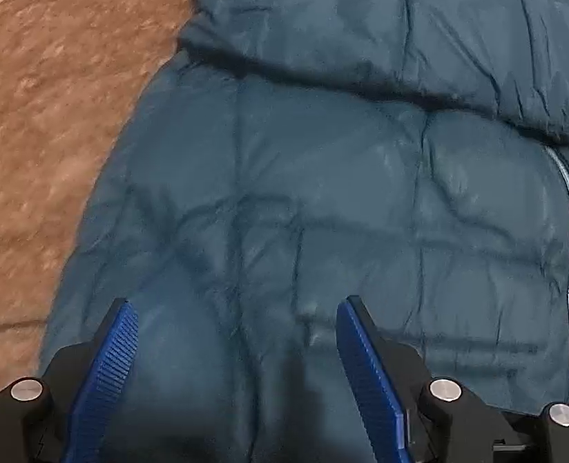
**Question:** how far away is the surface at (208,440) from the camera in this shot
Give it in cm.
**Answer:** 14.1

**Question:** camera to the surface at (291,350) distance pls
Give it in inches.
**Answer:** 6.0

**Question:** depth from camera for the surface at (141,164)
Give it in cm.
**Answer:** 17.5

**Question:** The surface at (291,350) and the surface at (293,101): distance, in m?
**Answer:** 0.115

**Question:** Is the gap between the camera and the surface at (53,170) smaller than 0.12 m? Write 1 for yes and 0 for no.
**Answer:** 0

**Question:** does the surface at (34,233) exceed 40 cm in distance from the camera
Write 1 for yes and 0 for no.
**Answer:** 0

